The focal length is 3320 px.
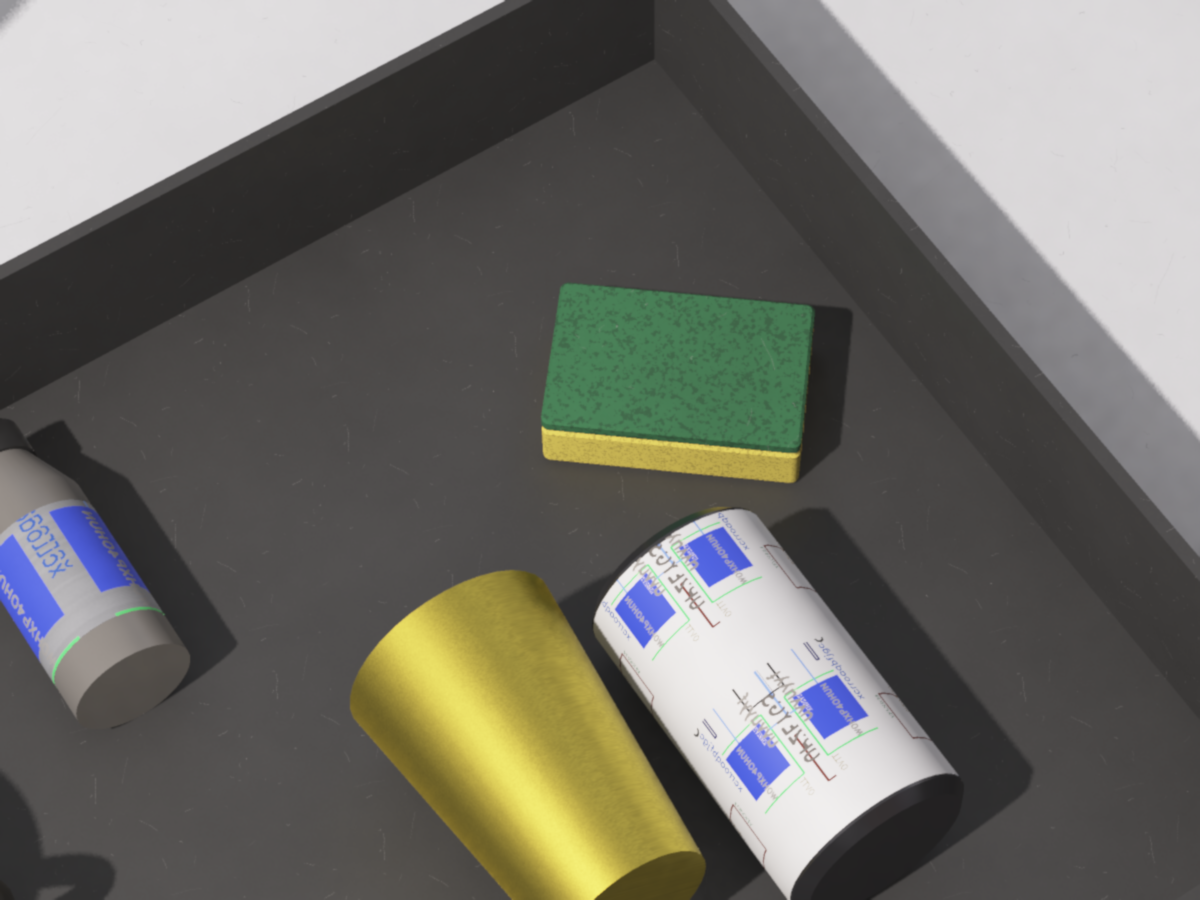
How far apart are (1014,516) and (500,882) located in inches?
9.16

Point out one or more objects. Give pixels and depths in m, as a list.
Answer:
- can (776, 707): 1.030 m
- cup (523, 747): 1.016 m

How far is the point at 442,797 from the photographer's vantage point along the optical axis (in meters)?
1.032

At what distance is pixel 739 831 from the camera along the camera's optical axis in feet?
3.438

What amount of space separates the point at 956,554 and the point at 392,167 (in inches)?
9.68

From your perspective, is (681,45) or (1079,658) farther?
(681,45)

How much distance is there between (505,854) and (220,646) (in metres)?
0.152

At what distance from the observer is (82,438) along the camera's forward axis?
1157 millimetres

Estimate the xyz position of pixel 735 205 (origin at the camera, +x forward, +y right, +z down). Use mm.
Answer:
(1202, 49, -88)

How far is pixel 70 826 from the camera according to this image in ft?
3.555

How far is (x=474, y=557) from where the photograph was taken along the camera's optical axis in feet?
3.712

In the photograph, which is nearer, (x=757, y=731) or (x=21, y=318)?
(x=757, y=731)

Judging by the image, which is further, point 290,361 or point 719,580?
point 290,361

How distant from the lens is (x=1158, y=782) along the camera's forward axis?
3.562ft

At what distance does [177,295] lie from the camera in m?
1.173

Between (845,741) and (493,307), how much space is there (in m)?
0.241

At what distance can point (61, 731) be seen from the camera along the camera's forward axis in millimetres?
1101

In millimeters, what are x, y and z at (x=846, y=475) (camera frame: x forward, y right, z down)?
(1145, 85, 9)
